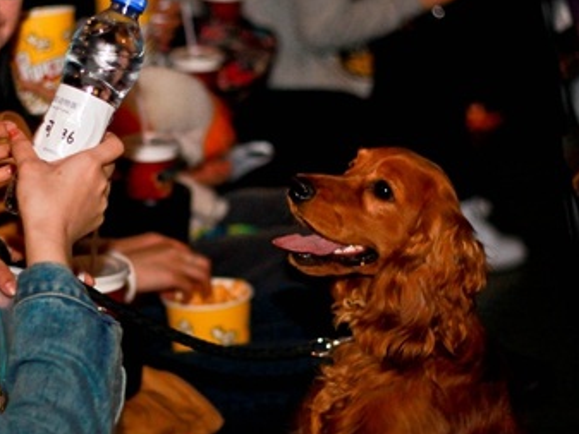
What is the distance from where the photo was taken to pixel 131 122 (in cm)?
330

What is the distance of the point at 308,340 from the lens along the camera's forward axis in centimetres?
270

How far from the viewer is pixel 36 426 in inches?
50.0

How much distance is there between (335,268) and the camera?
2.25 m

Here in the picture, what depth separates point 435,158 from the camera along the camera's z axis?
4.35 meters

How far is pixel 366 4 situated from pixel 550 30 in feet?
2.39

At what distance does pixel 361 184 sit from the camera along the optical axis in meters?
2.25

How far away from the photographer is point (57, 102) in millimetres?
1601

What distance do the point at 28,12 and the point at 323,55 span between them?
5.63 ft

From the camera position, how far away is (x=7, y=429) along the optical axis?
125 centimetres

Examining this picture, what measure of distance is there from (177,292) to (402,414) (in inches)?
31.0

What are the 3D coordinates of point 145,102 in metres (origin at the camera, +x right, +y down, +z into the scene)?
(-0.41, -0.33, 3.42)

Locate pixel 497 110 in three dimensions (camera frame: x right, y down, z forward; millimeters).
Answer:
(867, -445, 5125)

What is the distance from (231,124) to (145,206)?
1.00m

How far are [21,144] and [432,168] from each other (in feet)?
2.97

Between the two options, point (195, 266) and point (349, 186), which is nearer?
point (349, 186)

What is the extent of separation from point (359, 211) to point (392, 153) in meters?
0.14

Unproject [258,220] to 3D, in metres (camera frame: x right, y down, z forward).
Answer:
(-0.09, 0.01, 3.48)

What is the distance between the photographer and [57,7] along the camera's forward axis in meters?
2.88
